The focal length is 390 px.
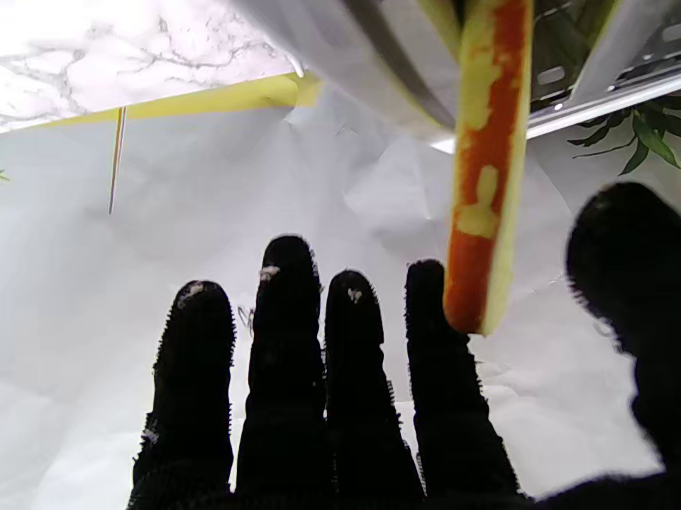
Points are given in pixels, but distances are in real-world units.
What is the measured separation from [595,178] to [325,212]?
1.704 ft

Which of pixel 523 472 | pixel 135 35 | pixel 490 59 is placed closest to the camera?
pixel 490 59

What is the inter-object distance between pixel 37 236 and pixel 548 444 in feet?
2.772

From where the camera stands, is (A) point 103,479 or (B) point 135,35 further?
(A) point 103,479

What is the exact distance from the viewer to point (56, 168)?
57.3 centimetres

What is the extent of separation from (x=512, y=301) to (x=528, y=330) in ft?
0.185

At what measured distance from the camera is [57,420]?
56.4 centimetres

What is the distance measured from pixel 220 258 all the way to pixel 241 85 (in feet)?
0.943

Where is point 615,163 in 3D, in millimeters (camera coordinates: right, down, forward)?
(532, -178, 709)

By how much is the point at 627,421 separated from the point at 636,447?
0.142 feet

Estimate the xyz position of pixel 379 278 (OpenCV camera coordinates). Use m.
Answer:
(0.076, 0.045, 0.726)

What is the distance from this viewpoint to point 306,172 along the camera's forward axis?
2.359 feet

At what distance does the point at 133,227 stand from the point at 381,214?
1.376 feet

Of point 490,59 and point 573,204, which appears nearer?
point 490,59

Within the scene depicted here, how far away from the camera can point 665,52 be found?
0.117 meters

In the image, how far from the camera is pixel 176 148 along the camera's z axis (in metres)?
0.631

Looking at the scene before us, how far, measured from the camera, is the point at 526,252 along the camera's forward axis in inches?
27.24

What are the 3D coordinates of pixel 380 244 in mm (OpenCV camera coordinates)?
(79, -21, 741)

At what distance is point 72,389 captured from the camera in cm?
57.2

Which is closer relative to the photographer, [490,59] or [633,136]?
[490,59]

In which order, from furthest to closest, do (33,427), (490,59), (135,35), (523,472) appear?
(523,472)
(33,427)
(135,35)
(490,59)

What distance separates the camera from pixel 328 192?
73.8 cm

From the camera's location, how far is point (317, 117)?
2.426ft
